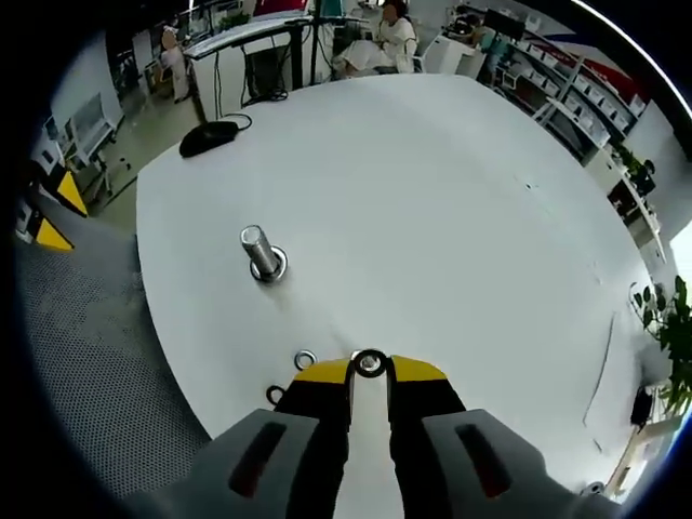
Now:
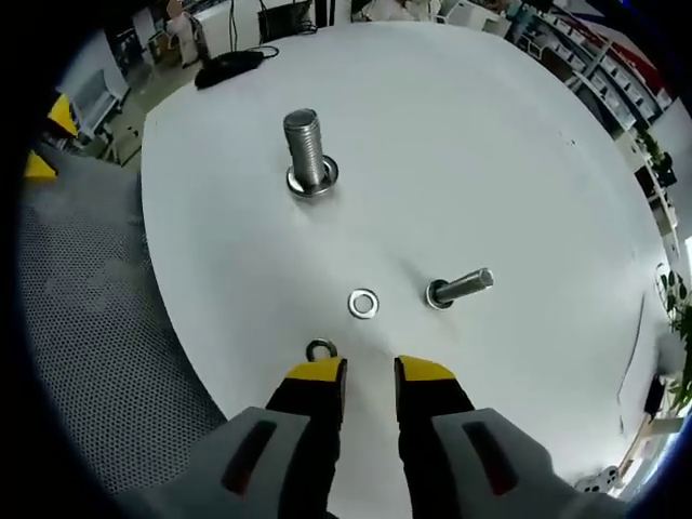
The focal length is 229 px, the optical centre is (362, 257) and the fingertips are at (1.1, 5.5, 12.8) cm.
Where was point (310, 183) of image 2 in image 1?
[267, 272]
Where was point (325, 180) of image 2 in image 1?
[278, 268]
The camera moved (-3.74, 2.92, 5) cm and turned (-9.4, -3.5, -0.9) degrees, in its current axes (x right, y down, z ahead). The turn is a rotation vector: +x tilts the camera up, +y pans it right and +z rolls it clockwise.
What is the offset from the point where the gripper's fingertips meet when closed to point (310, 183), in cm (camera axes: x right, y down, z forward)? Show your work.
In image 1: (267, 272)
Lens distortion: too large to triangulate
Depth by eye ≈ 14.2 cm
Right of the camera ≈ -3.4 cm
Down from the camera ≈ -4.9 cm
From the fingertips = (right, down, depth) − fingertips = (-3.4, -4.9, 14.2) − (1.1, 5.5, 12.8) = (-4.5, -10.4, 1.4) cm
Is that point where the fingertips would close? no
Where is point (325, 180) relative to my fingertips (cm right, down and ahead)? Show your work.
In image 1: (278, 268)
Lens distortion: too large to triangulate
Depth by eye ≈ 14.5 cm
Right of the camera ≈ -2.4 cm
Down from the camera ≈ -5.2 cm
From the fingertips = (right, down, depth) − fingertips = (-2.4, -5.2, 14.5) − (1.1, 5.5, 12.8) = (-3.5, -10.7, 1.7) cm
Is that point where the fingertips would close? no
